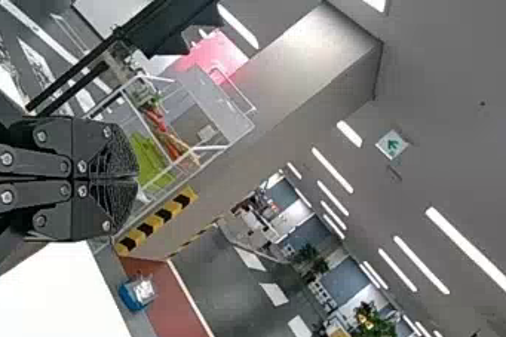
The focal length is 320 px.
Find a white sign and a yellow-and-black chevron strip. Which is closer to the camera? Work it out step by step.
White sign: at (391, 144), depth ~ 322.5 cm
Yellow-and-black chevron strip: at (140, 233), depth ~ 262.5 cm
Compare the depths: 262.5 < 322.5
Closer to the camera: yellow-and-black chevron strip
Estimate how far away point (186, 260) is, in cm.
398.1
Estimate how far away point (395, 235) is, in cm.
615.2
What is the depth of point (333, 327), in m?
8.30
